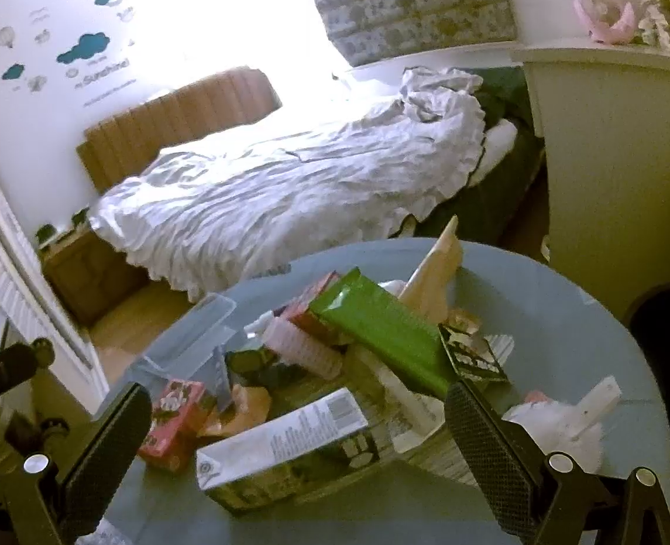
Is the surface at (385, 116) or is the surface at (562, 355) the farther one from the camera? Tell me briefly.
I think the surface at (385, 116).
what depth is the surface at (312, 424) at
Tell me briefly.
The surface at (312, 424) sits about 227 millimeters away.
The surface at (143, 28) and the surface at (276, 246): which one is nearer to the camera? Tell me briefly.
Pretty sure it's the surface at (276, 246).
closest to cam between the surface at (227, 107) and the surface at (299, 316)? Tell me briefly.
The surface at (299, 316) is closest.
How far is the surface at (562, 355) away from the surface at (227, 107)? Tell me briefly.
Around 2794 millimeters.
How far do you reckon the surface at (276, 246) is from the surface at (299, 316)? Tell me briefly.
That's roughly 432 millimeters.
